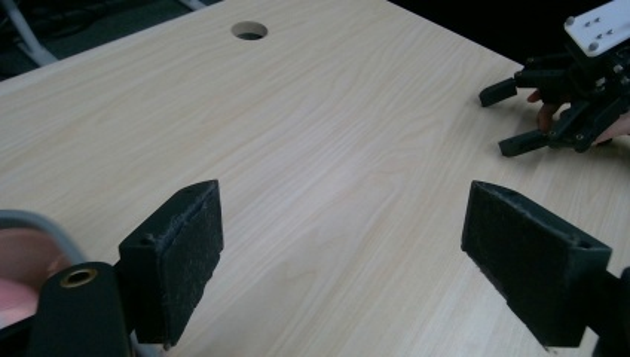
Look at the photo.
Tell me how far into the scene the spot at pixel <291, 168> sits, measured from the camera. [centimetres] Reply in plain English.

30.5 cm or so.

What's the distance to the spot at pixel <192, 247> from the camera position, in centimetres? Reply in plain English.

Maybe 7.5 cm.

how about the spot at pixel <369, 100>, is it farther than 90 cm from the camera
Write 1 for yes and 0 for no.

0

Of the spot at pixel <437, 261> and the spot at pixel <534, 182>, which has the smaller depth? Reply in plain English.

I'd say the spot at pixel <437, 261>.

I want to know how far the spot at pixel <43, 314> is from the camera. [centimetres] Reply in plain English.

Approximately 5.1 cm.

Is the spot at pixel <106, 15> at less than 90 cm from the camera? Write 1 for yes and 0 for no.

0

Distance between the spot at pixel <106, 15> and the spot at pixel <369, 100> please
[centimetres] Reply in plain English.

My estimate is 175.0 cm.

